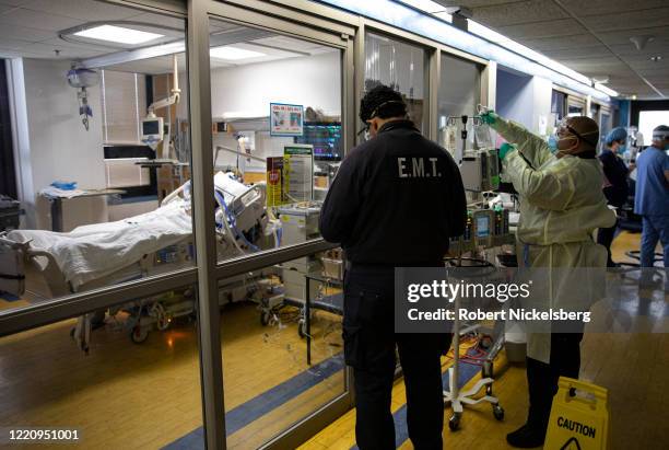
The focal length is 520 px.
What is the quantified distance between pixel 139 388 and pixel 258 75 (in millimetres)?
2495

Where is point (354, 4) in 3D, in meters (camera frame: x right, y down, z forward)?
(0.10, -1.13, 2.65)

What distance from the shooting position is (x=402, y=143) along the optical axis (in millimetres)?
1903

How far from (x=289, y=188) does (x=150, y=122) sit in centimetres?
77

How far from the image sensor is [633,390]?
3.11m

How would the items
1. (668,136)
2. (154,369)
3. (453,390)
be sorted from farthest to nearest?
1. (668,136)
2. (154,369)
3. (453,390)

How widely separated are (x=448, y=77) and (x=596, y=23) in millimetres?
1269

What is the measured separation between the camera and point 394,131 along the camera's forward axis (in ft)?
6.37

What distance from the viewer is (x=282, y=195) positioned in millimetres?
2703

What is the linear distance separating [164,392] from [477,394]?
1.86 metres

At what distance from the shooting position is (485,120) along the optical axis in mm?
2914

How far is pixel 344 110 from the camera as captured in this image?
107 inches

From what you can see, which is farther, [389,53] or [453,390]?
[389,53]

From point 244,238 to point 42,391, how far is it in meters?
1.44

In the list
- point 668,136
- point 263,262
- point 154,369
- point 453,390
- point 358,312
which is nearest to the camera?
point 358,312

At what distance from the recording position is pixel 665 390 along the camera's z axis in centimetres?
311

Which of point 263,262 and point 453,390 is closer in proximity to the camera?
point 263,262

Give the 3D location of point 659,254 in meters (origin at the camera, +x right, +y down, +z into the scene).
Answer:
(4.08, 0.37, 6.47)

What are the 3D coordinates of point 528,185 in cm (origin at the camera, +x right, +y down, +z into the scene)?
(90, -18, 239)

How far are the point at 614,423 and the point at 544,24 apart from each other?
2.62 meters

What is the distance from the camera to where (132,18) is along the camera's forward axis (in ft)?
7.23

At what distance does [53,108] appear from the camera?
2318 millimetres
